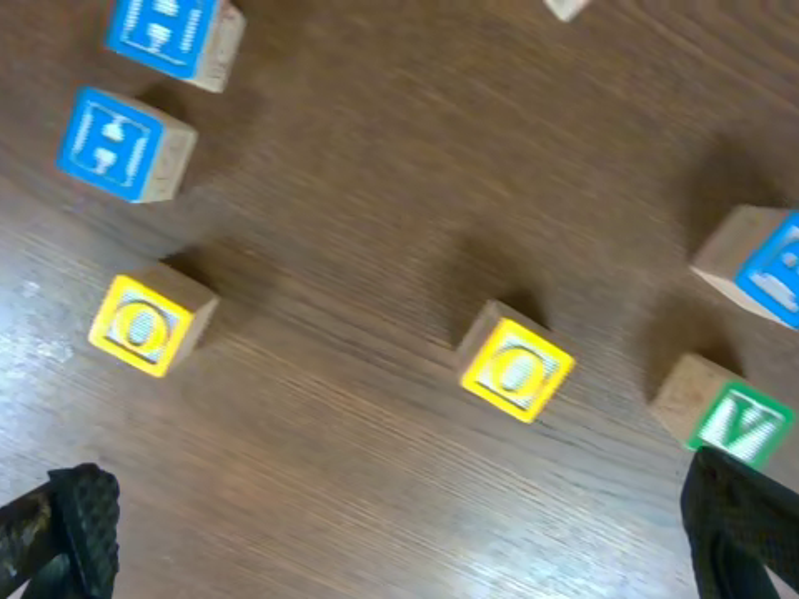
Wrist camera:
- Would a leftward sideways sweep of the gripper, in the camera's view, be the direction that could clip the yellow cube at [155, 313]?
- Yes
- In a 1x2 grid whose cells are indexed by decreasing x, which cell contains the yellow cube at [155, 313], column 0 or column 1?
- Column 1
